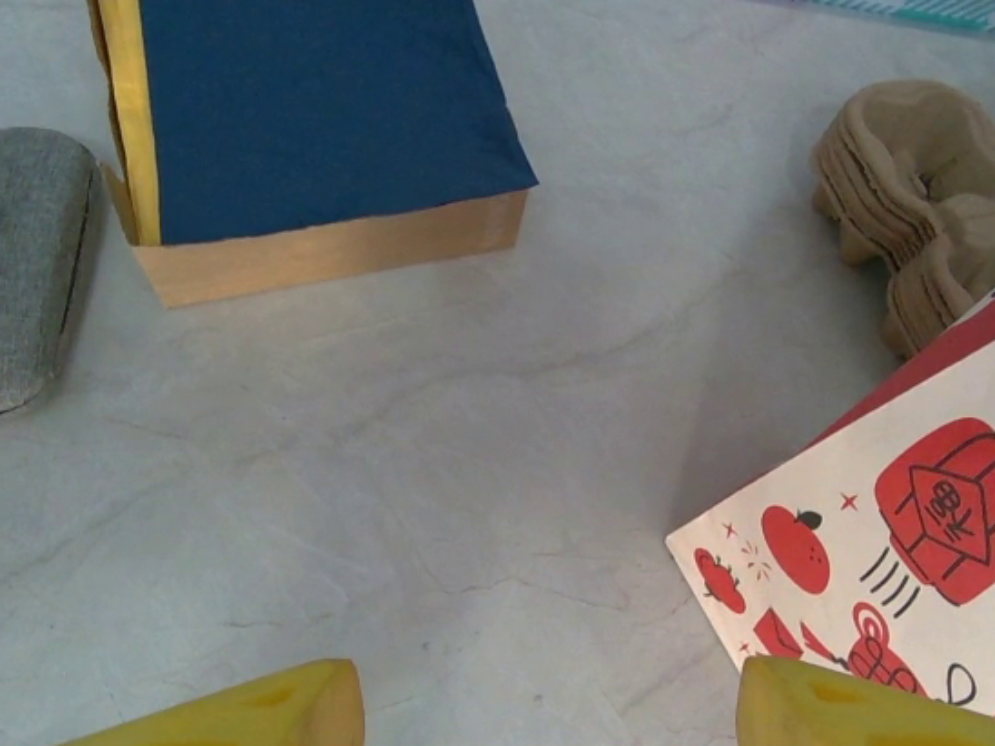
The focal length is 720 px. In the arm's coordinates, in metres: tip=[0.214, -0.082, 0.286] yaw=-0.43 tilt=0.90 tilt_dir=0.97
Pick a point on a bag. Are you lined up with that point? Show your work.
Bag: at (954, 518)
Going straight down, the gripper lands at: (423, 738)
Gap right in the image: about 0.136 m
Gap up in the image: about 0.054 m
Image right, in the arm's axes = (cos(yaw), sin(yaw)) = (cos(-0.43), sin(-0.43)) = (0.909, -0.417)
Image up, in the arm's axes = (-sin(yaw), cos(yaw)) = (0.417, 0.909)
Move = gap right * image right + gap up * image up = 0.136 * (0.909, -0.417) + 0.054 * (0.417, 0.909) = (0.146, -0.008) m
Target = tip + move = (0.214, -0.082) + (0.146, -0.008) = (0.360, -0.090) m
Distance to move = sqrt(0.146^2 + (-0.008)^2) = 0.146 m
Lined up (within 0.02 m)? 0.146 >= 0.02, so no
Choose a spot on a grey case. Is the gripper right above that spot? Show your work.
Grey case: at (29, 264)
Going straight down, the gripper lands at: (423, 738)
Gap right in the image: about -0.207 m
Gap up in the image: about 0.212 m
Image right, in the arm's axes = (cos(yaw), sin(yaw)) = (cos(-0.43), sin(-0.43)) = (0.909, -0.417)
Image up, in the arm's axes = (-sin(yaw), cos(yaw)) = (0.417, 0.909)
Move = gap right * image right + gap up * image up = -0.207 * (0.909, -0.417) + 0.212 * (0.417, 0.909) = (-0.100, 0.279) m
Target = tip + move = (0.214, -0.082) + (-0.100, 0.279) = (0.114, 0.197) m
Distance to move = sqrt((-0.100)^2 + 0.279^2) = 0.296 m
Lined up (within 0.02 m)? 0.296 >= 0.02, so no
